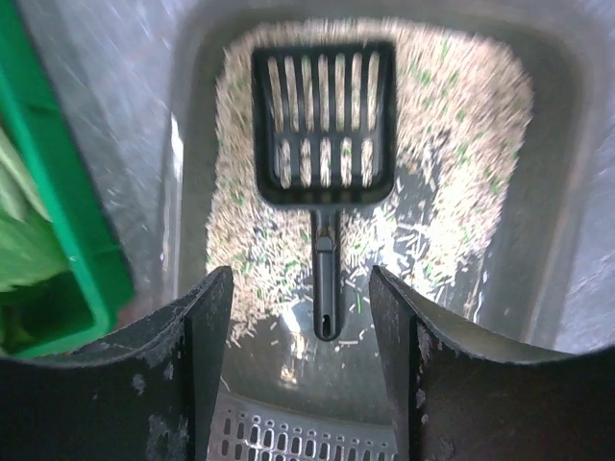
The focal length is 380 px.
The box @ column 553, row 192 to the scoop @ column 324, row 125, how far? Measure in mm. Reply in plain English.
Just about 167 millimetres.
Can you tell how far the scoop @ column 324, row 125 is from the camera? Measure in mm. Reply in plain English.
It's roughly 285 millimetres from the lens.
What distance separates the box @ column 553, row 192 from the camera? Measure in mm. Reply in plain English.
The depth is 254 millimetres.
